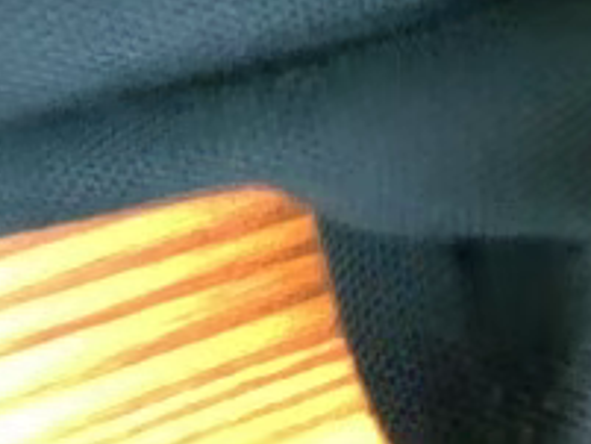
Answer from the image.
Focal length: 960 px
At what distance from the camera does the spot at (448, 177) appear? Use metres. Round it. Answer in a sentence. From the lens, the spot at (448, 177) is about 0.14 metres away.
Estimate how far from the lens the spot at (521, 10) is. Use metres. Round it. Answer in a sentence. In camera coordinates, the spot at (521, 10) has a depth of 0.14 metres.
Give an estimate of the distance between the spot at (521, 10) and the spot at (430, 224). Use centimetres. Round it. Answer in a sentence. The segment joining the spot at (521, 10) and the spot at (430, 224) has a length of 4 centimetres.
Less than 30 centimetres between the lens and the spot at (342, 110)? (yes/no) yes
